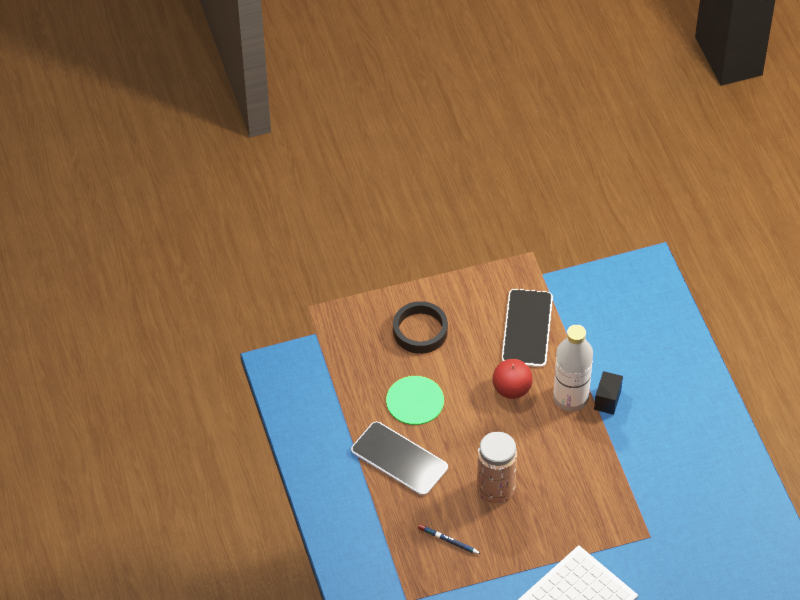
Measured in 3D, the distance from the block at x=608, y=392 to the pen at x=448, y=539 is 0.38 metres.
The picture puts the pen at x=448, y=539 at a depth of 3.99 metres.
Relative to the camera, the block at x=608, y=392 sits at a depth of 4.12 metres.
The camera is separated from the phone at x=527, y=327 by 4.24 metres.
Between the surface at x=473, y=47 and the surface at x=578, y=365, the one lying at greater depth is the surface at x=473, y=47.
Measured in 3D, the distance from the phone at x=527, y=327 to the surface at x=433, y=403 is 0.22 metres.
